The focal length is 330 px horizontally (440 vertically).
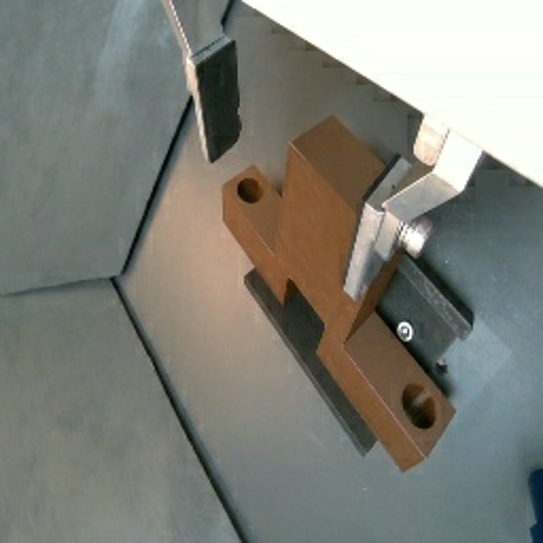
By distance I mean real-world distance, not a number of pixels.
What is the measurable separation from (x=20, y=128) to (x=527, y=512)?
17.94 inches

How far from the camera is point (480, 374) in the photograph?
0.646 feet

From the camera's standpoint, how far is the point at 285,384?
0.887 ft

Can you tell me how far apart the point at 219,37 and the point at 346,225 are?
0.083 metres

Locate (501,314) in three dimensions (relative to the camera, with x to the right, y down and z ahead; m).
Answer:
(0.137, 0.019, 0.191)

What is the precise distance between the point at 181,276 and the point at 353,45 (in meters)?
0.284

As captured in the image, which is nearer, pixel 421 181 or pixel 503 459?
pixel 421 181

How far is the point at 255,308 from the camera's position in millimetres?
285

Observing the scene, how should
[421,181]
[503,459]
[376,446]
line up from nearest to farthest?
[421,181], [503,459], [376,446]

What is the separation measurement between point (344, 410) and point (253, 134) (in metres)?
0.181

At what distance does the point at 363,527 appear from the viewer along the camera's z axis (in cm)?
23.7

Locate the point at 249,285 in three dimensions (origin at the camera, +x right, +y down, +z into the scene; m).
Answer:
(-0.012, 0.008, 0.244)

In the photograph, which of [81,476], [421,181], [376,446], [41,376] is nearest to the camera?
[421,181]

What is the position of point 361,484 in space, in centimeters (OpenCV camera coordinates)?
(6.9, 11.6, 23.7)

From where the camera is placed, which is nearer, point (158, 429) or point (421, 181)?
point (421, 181)

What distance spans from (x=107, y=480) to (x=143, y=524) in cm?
4.7

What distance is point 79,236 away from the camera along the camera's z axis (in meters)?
0.357

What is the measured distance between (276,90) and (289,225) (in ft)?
0.404

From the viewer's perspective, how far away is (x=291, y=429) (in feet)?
0.878

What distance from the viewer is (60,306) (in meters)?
0.376

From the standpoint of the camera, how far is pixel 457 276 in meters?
0.203

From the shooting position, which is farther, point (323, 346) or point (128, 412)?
point (128, 412)

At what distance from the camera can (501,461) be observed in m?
0.192
